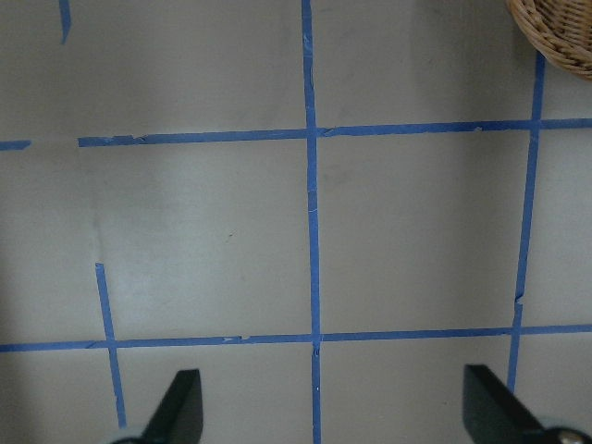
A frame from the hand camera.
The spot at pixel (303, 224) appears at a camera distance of 480 millimeters.
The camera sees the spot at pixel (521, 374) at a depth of 524 millimeters.
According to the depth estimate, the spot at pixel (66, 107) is 451 millimeters from the camera.
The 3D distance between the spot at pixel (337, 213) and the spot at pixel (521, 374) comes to 305 millimeters.
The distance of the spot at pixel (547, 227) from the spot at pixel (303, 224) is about 272 millimeters.
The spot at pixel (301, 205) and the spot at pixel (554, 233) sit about 286 millimeters from each other.
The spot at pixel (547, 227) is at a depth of 480 millimeters.
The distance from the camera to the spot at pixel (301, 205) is 474 millimeters.
